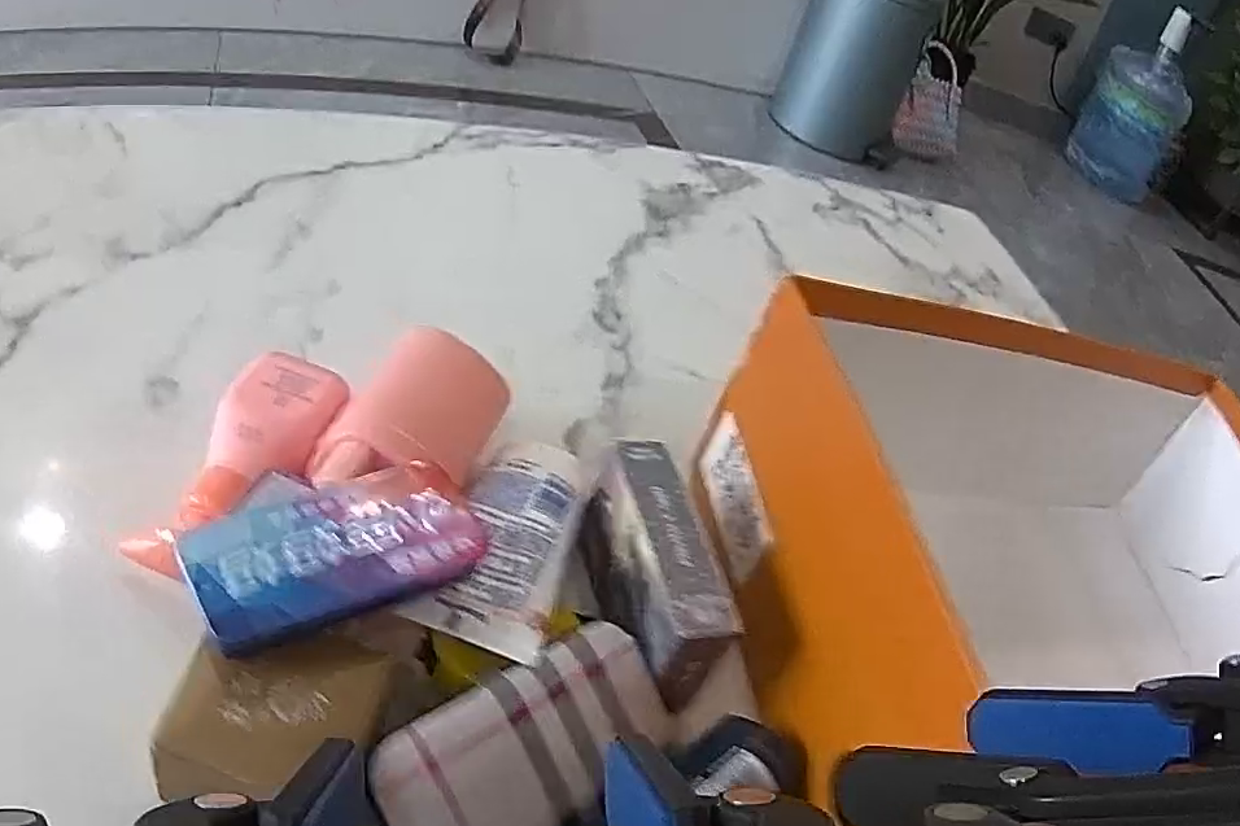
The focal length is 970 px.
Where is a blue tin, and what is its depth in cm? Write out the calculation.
Location: (339, 559)
Edge pixels: (190, 590), (451, 502)
Size in the image = sqrt((451 - 190)**2 + (590 - 502)**2) = 275 px
True size ~ 9.0 cm
Distance from the camera = focal length * true size / size in the image = 970 * 9.0 / 275 = 31.7 cm
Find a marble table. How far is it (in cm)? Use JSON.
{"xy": [27, 287], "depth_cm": 44.4}
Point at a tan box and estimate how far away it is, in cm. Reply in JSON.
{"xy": [261, 715], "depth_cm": 27.8}
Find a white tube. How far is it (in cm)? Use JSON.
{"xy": [520, 533], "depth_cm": 35.4}
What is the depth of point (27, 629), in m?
0.329
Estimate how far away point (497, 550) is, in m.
0.346
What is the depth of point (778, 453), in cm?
35.5
